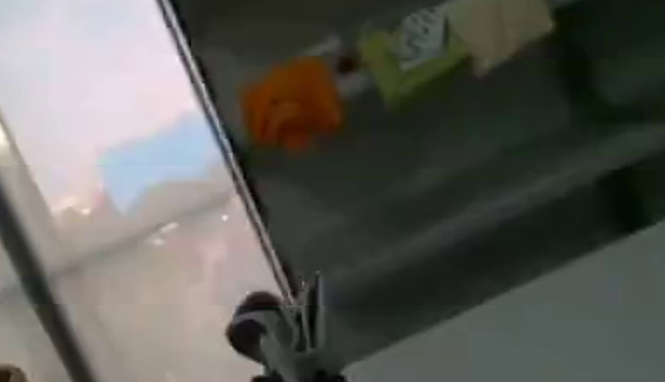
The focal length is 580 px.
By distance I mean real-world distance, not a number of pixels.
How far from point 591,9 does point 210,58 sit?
3.169 feet

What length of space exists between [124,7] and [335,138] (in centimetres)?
69.8

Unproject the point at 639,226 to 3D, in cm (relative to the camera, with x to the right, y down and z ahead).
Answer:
(82.5, 10.2, 165.5)

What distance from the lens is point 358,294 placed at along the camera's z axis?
154.2 centimetres

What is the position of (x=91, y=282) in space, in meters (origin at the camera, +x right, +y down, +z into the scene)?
(-0.733, 0.275, 1.650)

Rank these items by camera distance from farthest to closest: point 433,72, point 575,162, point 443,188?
1. point 443,188
2. point 575,162
3. point 433,72

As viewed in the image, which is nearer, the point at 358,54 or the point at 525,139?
the point at 358,54

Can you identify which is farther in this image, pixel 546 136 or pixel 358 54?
pixel 546 136

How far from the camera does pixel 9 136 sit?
5.189 feet

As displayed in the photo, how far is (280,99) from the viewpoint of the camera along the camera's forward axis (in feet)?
3.67

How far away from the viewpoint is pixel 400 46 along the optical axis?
1.18 m

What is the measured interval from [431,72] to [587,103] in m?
0.66

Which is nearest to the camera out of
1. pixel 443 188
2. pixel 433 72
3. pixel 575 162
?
pixel 433 72

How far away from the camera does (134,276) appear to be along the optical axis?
1.67 m

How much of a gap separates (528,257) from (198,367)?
1.02m

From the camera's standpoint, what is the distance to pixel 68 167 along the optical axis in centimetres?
161.4

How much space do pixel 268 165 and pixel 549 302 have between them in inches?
38.81

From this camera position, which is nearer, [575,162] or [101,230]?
[575,162]

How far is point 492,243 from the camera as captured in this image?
5.259 ft

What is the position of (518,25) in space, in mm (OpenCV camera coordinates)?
(362, -325, 1219)

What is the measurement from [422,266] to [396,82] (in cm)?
59.1

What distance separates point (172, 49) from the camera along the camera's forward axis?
161.3 cm

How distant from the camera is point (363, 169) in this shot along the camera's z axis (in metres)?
1.55
